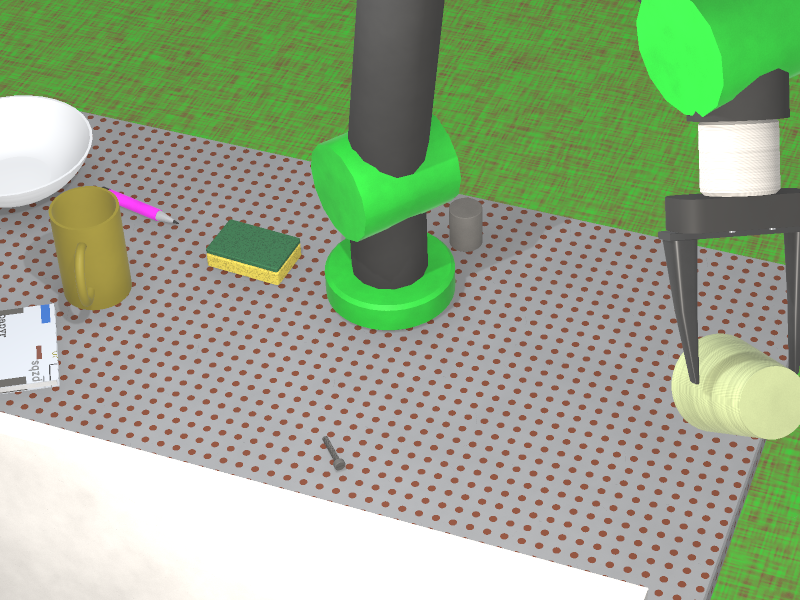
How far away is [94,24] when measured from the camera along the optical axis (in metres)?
3.67

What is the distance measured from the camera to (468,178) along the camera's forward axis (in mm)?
3294

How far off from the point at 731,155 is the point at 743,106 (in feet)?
0.13

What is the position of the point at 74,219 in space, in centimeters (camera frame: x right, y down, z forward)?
(-34.4, -8.5, 208.9)

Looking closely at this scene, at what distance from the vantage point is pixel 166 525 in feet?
4.85

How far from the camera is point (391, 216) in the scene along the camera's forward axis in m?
1.96

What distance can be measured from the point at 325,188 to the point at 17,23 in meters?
1.85

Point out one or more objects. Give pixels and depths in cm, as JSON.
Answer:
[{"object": "cylinder", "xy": [465, 224], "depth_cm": 211.4}, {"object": "marker", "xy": [142, 208], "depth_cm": 219.6}]

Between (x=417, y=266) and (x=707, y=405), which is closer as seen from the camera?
(x=707, y=405)

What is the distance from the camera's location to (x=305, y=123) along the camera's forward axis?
11.233 ft

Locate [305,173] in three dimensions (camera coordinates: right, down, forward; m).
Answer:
(-0.108, -0.144, 2.253)

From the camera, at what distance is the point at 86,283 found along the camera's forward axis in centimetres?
206.4

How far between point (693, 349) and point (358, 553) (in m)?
0.32

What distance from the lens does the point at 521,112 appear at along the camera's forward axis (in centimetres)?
342.8

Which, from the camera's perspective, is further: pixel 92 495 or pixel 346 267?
pixel 346 267

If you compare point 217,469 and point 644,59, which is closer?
point 644,59

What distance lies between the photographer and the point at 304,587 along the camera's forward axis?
1.46m

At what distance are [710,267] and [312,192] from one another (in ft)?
1.49
